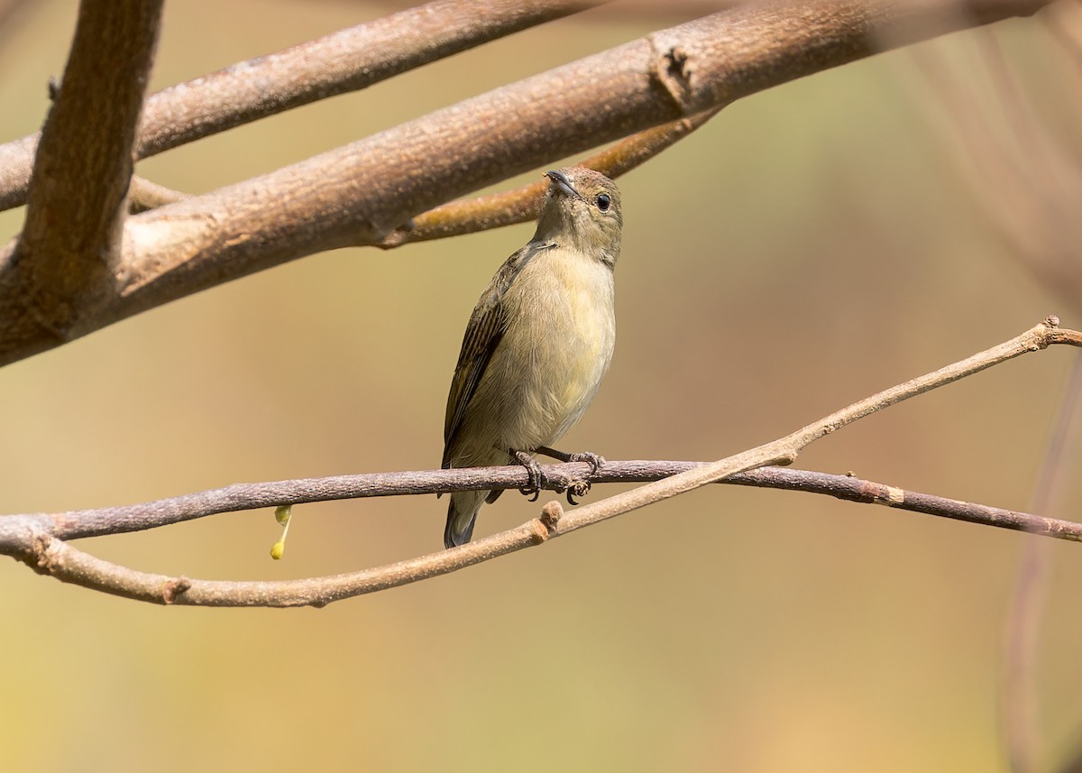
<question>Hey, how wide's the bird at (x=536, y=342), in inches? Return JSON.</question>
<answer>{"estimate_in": 1.2}</answer>
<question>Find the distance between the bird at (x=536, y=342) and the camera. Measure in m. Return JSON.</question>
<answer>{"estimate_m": 0.334}</answer>
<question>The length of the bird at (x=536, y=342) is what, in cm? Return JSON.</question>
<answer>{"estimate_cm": 8.3}</answer>
